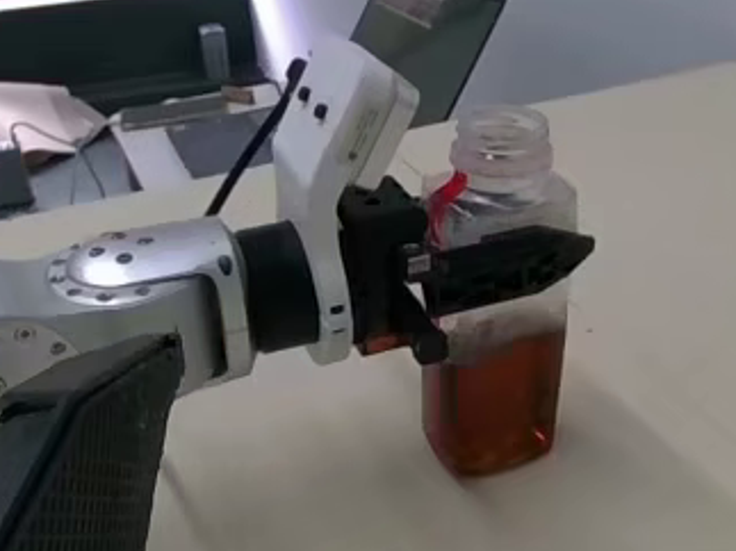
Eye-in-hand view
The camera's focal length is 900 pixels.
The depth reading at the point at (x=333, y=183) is 30.1 cm.
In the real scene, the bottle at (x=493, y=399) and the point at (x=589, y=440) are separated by 6.0 cm, point to point.
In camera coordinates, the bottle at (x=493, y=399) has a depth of 36.9 cm.
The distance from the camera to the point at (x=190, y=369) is 31.1 cm.
